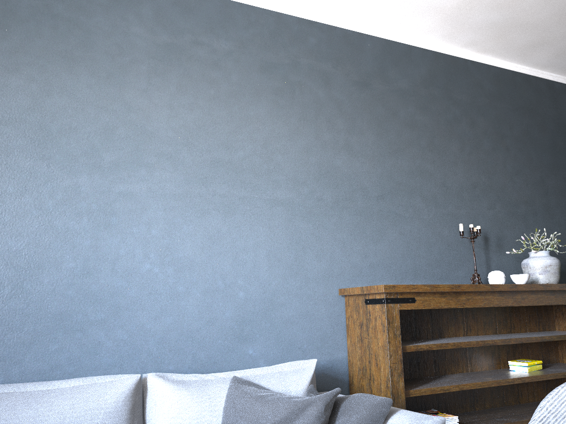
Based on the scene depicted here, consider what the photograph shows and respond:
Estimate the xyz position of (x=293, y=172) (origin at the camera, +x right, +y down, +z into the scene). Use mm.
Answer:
(66, -290, 2999)

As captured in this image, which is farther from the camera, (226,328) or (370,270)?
(370,270)

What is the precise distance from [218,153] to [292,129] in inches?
20.5

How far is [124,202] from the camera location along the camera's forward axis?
2.54m

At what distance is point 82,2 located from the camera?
264 centimetres

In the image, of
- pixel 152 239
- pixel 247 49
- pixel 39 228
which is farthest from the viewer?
pixel 247 49

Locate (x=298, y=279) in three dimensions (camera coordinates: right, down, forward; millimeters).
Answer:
(93, 352, 2885)

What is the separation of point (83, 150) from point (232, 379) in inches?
53.8

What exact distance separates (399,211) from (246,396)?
1.70 m

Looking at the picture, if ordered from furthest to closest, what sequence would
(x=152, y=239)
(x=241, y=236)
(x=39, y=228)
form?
1. (x=241, y=236)
2. (x=152, y=239)
3. (x=39, y=228)

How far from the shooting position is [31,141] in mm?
2406

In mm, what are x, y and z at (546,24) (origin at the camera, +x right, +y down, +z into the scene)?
(1877, -1390, 3485)

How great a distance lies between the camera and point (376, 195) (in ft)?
10.6

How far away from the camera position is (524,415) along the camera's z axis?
302 centimetres

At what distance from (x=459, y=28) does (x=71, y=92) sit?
2.64 meters

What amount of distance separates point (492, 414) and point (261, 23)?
2.86 m

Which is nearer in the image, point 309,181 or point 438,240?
point 309,181

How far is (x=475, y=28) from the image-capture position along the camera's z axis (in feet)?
11.5

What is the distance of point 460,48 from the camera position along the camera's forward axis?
12.4 feet

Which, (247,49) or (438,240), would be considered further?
(438,240)

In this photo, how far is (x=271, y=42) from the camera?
122 inches

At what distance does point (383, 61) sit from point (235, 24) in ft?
3.62

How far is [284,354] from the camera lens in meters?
2.77
